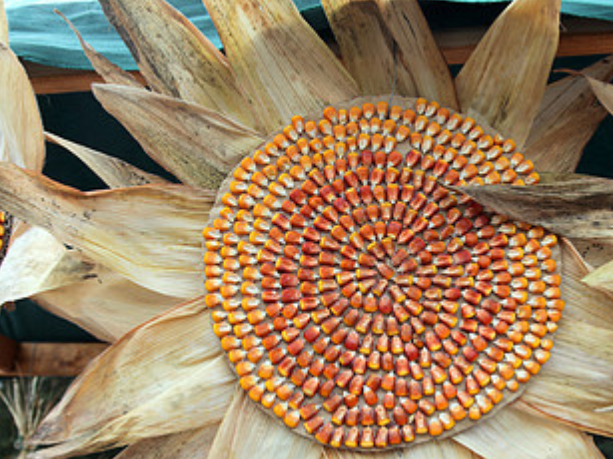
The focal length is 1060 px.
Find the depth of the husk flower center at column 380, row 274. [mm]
The depth is 677 millimeters.
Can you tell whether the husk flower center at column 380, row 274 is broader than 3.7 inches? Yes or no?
Yes.
